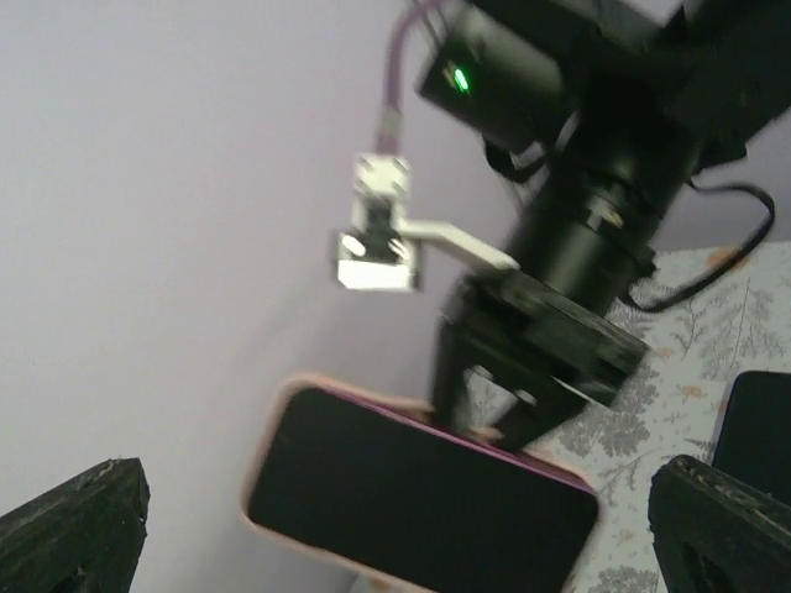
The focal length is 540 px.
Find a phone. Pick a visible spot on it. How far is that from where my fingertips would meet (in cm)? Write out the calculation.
Where the fingertips would meet: pixel (396, 488), depth ≈ 9.5 cm
Phone: pixel (448, 515), depth ≈ 23.1 cm
Ahead = object depth - fingertip depth = 23.1 - 9.5 = 13.6 cm
Right of the fingertips ≈ 2.5 cm
Down from the fingertips ≈ 6.1 cm
Distance = √(ahead² + right² + down²) = √(13.6² + 2.5² + 6.1²) = 15.1 cm
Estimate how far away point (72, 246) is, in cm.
41.4
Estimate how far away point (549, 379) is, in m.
0.217
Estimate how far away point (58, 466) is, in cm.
40.2
